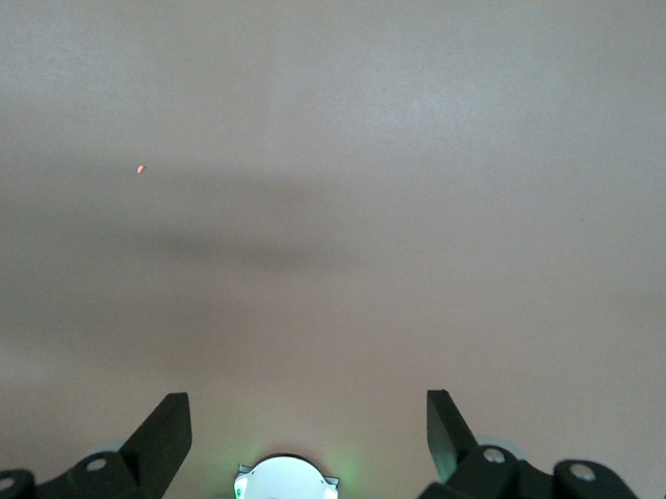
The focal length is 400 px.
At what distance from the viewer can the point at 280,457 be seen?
0.724m

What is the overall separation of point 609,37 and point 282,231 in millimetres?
515

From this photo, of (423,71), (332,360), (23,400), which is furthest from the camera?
(23,400)

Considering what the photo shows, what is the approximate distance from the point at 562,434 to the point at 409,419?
10.63 inches

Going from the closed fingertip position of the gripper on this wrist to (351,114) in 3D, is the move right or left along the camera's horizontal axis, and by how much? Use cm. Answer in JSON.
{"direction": "right", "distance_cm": 3.3}

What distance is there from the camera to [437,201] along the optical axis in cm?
59.5

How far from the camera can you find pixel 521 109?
554 millimetres

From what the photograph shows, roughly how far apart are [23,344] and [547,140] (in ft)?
2.975

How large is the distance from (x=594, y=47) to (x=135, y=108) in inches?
24.99

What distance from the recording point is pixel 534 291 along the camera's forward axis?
628 mm

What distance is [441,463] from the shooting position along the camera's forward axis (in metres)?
0.126

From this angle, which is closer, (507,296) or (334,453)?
(507,296)

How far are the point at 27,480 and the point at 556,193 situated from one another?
0.644 m

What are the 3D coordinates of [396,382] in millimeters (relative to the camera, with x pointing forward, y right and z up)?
(683, 104, -223)

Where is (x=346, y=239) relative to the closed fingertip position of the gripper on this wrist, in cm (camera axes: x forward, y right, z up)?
(45.3, 2.7, 7.7)

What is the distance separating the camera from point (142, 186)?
605 mm

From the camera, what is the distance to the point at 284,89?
1.833 ft

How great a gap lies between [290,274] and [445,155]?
0.964 ft

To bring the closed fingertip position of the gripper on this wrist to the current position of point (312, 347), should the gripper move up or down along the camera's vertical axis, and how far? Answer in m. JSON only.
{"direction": "down", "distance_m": 0.101}

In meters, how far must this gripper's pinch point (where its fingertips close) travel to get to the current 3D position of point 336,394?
0.564

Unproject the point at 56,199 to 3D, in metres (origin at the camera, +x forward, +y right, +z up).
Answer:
(0.615, -0.430, 0.080)

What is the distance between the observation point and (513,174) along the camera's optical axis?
57.9cm

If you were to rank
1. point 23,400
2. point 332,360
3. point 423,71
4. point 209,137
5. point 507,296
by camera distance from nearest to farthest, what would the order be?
point 423,71 → point 209,137 → point 507,296 → point 332,360 → point 23,400

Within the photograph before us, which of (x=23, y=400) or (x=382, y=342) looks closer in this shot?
(x=382, y=342)

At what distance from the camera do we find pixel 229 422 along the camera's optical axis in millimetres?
719

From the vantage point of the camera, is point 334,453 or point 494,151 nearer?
point 494,151

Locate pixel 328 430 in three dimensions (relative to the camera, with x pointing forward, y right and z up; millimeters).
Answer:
(717, -13, -322)
